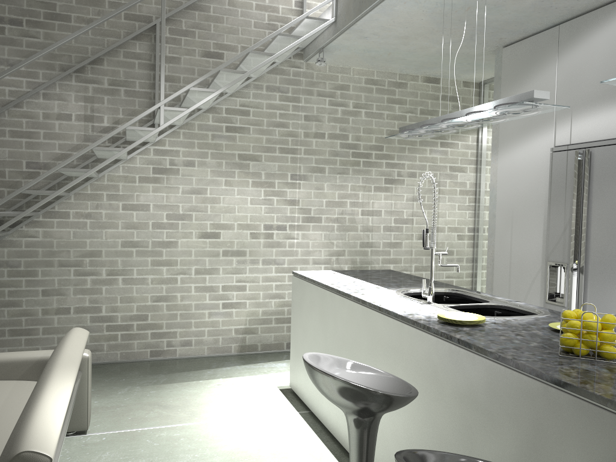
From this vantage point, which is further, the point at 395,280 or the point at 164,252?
the point at 164,252

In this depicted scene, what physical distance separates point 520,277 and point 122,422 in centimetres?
334

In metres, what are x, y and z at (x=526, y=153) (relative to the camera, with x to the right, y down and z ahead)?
(1.84, -0.66, 4.51)

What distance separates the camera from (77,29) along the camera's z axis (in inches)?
188

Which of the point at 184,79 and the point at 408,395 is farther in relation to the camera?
the point at 184,79

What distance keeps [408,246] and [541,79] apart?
227cm

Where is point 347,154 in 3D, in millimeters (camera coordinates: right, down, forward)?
(418, -814, 5664)

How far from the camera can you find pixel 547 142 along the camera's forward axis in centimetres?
429

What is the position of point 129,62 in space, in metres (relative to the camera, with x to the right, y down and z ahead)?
(-1.65, -1.56, 4.93)

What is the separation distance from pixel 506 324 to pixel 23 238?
13.5 ft

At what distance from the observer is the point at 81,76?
480 centimetres

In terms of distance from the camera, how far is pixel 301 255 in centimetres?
556

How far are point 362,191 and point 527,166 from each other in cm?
179

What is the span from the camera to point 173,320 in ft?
16.9

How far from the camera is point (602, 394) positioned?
1.54m

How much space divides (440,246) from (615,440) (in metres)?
4.67

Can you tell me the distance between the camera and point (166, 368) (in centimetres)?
488

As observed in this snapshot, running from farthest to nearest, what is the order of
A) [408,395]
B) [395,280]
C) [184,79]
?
[184,79] → [395,280] → [408,395]

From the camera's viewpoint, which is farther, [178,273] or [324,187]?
[324,187]

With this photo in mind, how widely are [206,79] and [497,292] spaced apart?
3383 millimetres

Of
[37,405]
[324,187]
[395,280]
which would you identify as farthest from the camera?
[324,187]

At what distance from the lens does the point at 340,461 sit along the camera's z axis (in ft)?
10.4

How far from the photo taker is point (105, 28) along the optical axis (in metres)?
4.85
